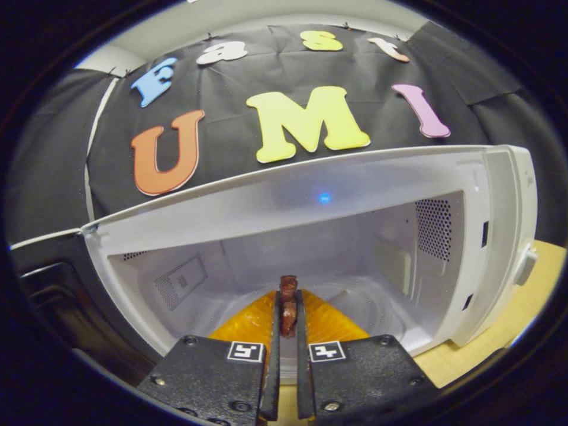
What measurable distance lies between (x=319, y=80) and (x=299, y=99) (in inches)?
5.59

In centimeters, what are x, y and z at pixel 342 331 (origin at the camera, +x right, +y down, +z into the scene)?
(3.3, 7.5, 8.2)

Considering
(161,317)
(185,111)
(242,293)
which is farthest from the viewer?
(185,111)

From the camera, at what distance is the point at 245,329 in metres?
0.088

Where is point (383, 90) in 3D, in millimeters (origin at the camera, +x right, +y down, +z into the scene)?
(378, -532, 492)

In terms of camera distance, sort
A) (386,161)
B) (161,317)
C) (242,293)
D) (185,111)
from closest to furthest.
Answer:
(386,161) < (161,317) < (242,293) < (185,111)

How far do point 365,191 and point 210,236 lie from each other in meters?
0.087

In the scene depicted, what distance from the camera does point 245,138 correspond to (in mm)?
537

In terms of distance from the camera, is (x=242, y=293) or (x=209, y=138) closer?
(x=242, y=293)

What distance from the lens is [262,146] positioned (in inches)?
21.28

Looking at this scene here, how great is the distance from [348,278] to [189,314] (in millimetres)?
290

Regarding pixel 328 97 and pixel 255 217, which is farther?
pixel 328 97

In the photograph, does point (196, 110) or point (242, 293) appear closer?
point (242, 293)

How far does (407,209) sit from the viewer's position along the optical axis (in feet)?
0.586

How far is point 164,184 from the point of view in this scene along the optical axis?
19.55 inches

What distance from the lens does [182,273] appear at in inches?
8.97

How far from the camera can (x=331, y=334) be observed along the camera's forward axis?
8.0cm

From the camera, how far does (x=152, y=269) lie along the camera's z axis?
164 millimetres

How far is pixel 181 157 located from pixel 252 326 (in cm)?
58.0

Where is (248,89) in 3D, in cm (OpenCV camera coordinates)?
(-12.5, -50.6, 53.6)

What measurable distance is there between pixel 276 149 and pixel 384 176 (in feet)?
1.621

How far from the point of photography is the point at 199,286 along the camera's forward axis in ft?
0.855

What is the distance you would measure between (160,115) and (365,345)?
770mm
